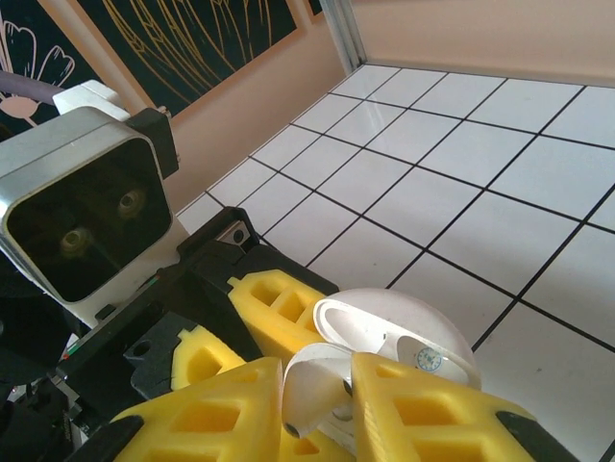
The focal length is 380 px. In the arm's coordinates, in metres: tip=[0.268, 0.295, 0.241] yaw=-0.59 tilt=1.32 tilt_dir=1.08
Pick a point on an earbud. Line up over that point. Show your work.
Earbud: at (315, 380)
Going straight down, the gripper lands at: (315, 375)
Gap right in the picture ≈ 0.002 m
Gap up in the picture ≈ -0.002 m
Picture right, in the arm's axes = (cos(yaw), sin(yaw)) = (cos(-0.59), sin(-0.59)) = (0.831, -0.556)
Picture up, in the arm's axes = (-sin(yaw), cos(yaw)) = (0.556, 0.831)
Move = gap right · picture right + gap up · picture up = 0.002 · (0.831, -0.556) + (-0.002) · (0.556, 0.831) = (0.001, -0.003) m
Goal = tip + move = (0.268, 0.295) + (0.001, -0.003) = (0.269, 0.292) m
Distance to move = √(0.001² + (-0.003)²) = 0.003 m
Lined up to begin with (within 0.02 m)? 0.003 < 0.02, so yes
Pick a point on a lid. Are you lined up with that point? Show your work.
Lid: at (413, 322)
Going straight down, the gripper lands at: (315, 375)
Gap right in the picture ≈ 0.026 m
Gap up in the picture ≈ 0.010 m
Picture right, in the arm's axes = (cos(yaw), sin(yaw)) = (cos(-0.59), sin(-0.59)) = (0.831, -0.556)
Picture up, in the arm's axes = (-sin(yaw), cos(yaw)) = (0.556, 0.831)
Move = gap right · picture right + gap up · picture up = 0.026 · (0.831, -0.556) + 0.010 · (0.556, 0.831) = (0.027, -0.006) m
Goal = tip + move = (0.268, 0.295) + (0.027, -0.006) = (0.295, 0.289) m
Distance to move = √(0.027² + (-0.006)²) = 0.028 m
Lined up (within 0.02 m)? 0.028 ≥ 0.02, so no
